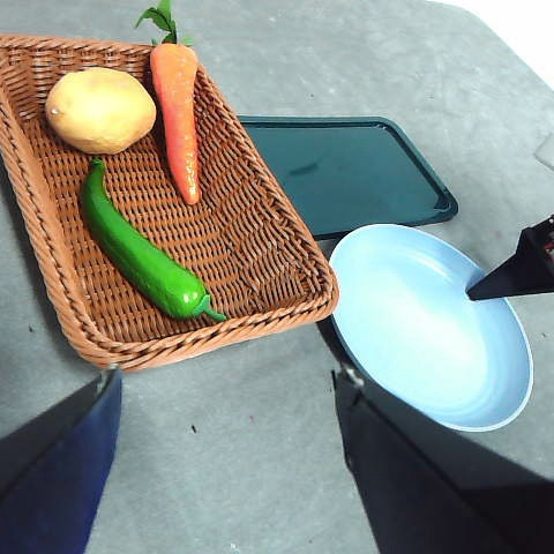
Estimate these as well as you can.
1. Would you mind estimating how wide the potato @ <102, 111> is in inches?
About 3.0 inches.
2. For this photo, is the carrot @ <174, 111> or the wicker basket @ <27, 208> closer to the camera?
The wicker basket.
3. How much distance separates the camera from the plate @ <428, 330> in inches?
About 18.5 inches.
4. Where along the depth axis is the pepper @ <136, 247>, counting from the camera in inches?
About 13.8 inches.
5. I'd like to know the distance between the dark green tray @ <347, 166> and the pepper @ <136, 247>. (in inches)
About 11.9 inches.
